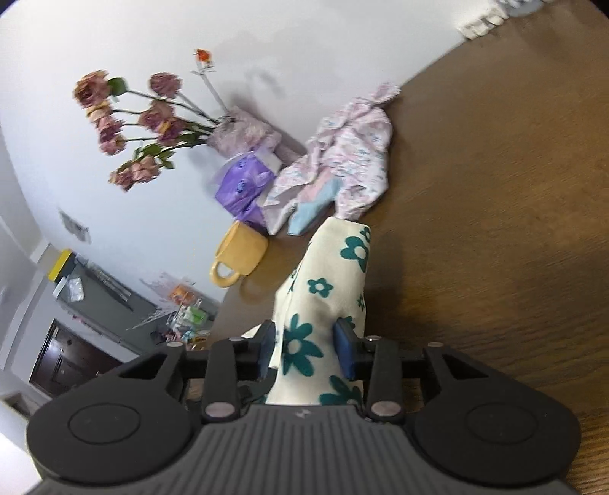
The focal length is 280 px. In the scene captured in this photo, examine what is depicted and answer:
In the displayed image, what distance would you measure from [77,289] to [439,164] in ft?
10.178

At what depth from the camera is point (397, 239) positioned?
0.847 feet

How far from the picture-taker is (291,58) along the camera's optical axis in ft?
1.686

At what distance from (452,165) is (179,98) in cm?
59.7

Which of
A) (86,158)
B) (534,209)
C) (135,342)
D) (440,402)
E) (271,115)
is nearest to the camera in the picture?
(440,402)

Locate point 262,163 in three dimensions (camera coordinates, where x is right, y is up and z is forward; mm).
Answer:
(-82, 186, 538)

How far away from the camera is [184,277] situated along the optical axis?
5.672 ft

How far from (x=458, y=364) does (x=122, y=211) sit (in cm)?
161.9

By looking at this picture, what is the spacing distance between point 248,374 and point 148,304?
300.0 cm

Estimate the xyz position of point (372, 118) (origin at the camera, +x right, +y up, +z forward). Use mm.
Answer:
(113, 230, 422)

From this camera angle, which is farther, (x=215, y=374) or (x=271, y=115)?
(x=271, y=115)

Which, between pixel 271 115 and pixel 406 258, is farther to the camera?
pixel 271 115

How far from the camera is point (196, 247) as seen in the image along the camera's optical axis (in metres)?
1.360

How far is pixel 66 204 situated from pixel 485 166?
2218mm

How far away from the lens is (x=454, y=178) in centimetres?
23.0

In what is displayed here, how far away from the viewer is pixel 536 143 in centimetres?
15.9

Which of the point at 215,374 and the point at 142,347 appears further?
the point at 142,347

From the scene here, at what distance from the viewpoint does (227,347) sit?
0.087 meters

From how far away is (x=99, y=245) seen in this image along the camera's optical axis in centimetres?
182.6

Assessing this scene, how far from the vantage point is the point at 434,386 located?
67 millimetres

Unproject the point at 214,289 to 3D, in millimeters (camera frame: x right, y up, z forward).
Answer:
(-571, -201, 1736)

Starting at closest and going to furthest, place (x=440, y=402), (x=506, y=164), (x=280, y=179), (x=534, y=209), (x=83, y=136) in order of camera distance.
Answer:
(x=440, y=402)
(x=534, y=209)
(x=506, y=164)
(x=280, y=179)
(x=83, y=136)

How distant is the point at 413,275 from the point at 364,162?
18.3cm
